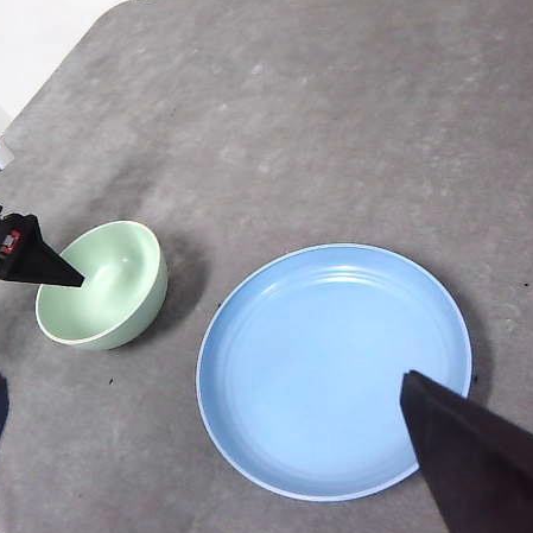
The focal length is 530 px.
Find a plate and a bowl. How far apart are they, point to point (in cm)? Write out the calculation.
Plate: pixel (337, 369), depth ≈ 40.2 cm
Bowl: pixel (106, 286), depth ≈ 54.7 cm
Gap in the image plane ≈ 20.8 cm
Depth gap = 54.7 - 40.2 = 14.5 cm
Distance = sqrt(gap in the image plane^2 + depth gap^2) = sqrt(20.8^2 + 14.5^2) = 25.4 cm
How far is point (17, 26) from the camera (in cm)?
110.4
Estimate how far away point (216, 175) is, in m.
0.587
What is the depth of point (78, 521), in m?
0.421
